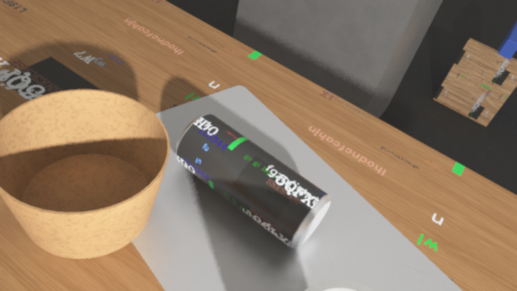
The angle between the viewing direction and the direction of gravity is 46 degrees.
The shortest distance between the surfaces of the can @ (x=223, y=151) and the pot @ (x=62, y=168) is 0.023 m.
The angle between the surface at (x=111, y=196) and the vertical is 90 degrees.
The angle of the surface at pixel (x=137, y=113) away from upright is 8 degrees.
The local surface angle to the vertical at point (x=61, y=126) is 9 degrees.
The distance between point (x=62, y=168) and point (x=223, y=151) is 0.137 m.
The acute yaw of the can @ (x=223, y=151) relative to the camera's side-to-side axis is 38 degrees.
